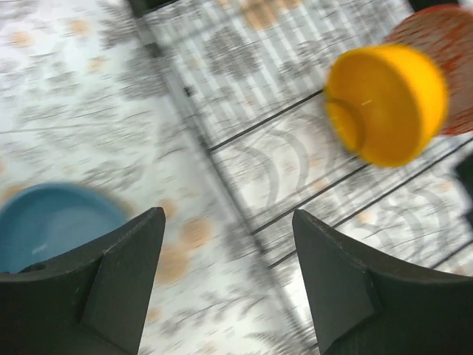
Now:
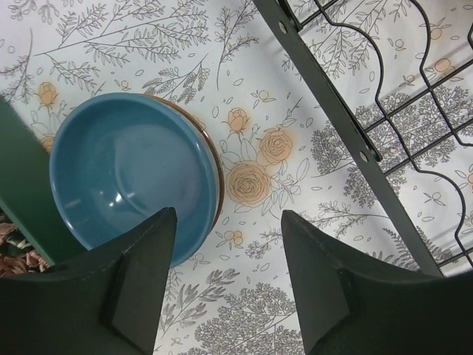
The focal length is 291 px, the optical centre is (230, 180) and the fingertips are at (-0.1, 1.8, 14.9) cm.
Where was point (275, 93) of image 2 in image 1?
[198, 189]
